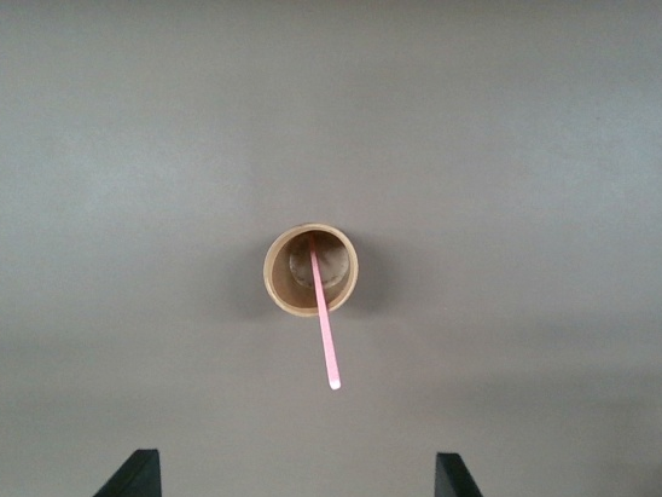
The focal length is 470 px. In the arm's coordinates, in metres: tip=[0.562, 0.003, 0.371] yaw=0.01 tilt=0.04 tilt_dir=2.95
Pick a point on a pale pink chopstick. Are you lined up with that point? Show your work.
Pale pink chopstick: pixel (334, 375)
Where the gripper would land: (332, 309)
Gap right in the picture: about 0.006 m
Gap up in the picture: about -0.021 m
Picture right, in the arm's axes = (cos(yaw), sin(yaw)) = (cos(0.01), sin(0.01)) = (1.000, 0.010)
Picture up, in the arm's axes = (-sin(yaw), cos(yaw)) = (-0.010, 1.000)
Move = gap right * picture right + gap up * picture up = 0.006 * (1.000, 0.010) + (-0.021) * (-0.010, 1.000) = (0.006, -0.021) m
New position = tip + move = (0.562, 0.003) + (0.006, -0.021) = (0.568, -0.018) m
Length of the move = sqrt(0.006^2 + (-0.021)^2) = 0.022 m
Lined up (within 0.02 m)? 0.022 >= 0.02, so no
